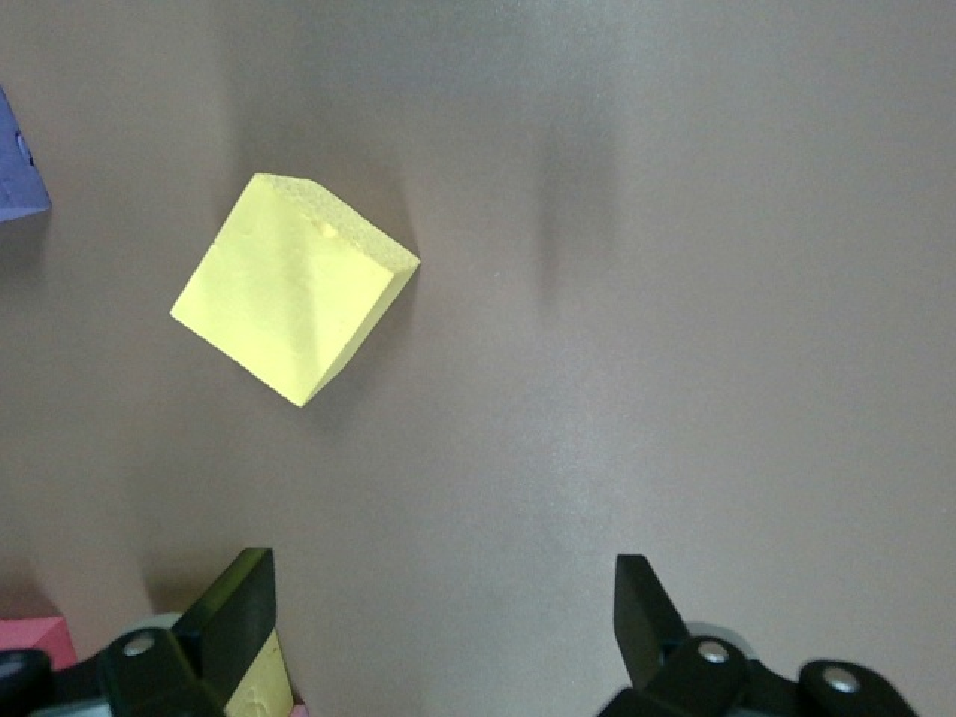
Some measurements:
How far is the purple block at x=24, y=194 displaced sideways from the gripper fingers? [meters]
left by 0.19 m
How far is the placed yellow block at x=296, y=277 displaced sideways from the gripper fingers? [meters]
left by 0.06 m
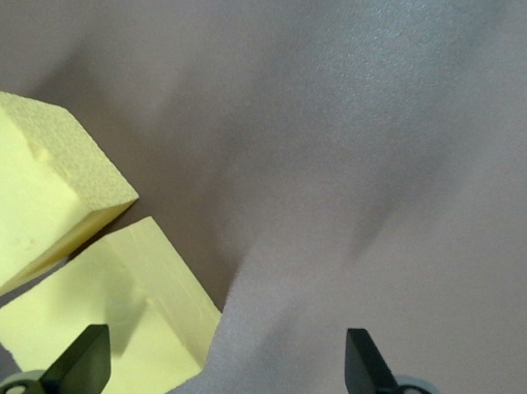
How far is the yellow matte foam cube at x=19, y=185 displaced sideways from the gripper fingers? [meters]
left by 0.08 m
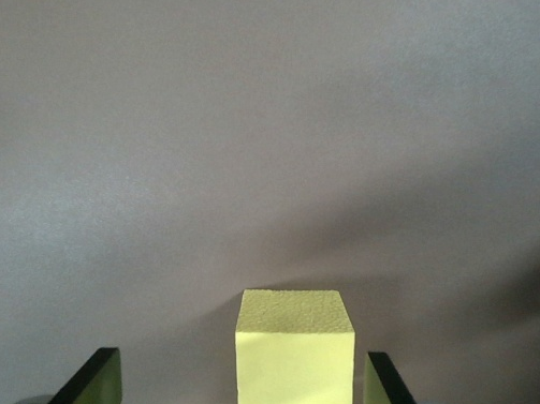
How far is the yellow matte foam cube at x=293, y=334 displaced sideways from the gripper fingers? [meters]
right by 0.02 m
